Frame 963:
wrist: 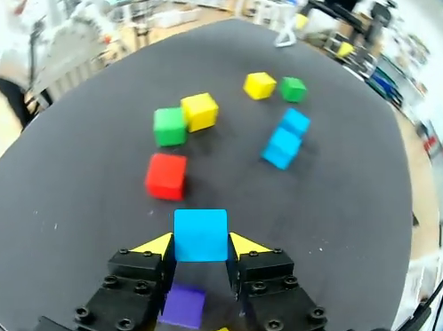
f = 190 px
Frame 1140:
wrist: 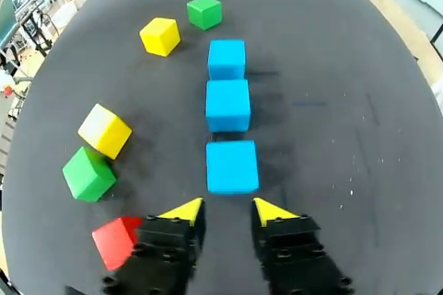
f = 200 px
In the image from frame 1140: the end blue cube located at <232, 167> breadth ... 3 cm.
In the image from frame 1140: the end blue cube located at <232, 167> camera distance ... 11 cm.
